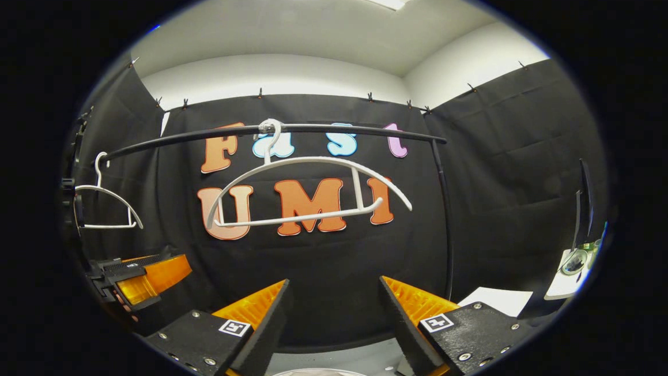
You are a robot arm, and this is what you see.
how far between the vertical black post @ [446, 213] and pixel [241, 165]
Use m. ~0.951 metres
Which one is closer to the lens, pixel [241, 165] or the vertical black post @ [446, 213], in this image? the vertical black post @ [446, 213]
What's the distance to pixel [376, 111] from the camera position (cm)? ~128.0 centimetres
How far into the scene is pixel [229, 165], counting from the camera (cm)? ~87.6 centimetres
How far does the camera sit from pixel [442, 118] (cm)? ~128.9 centimetres
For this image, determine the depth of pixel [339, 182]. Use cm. ~100.2 centimetres
